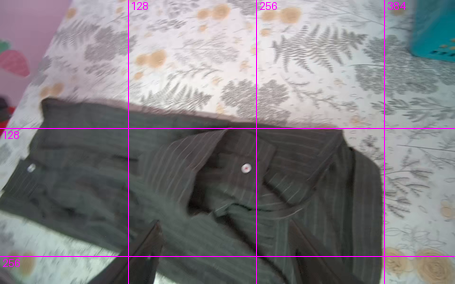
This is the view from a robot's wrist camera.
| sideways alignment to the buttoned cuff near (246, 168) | 1.3 in right |
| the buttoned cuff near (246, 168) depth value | 9.4 in |
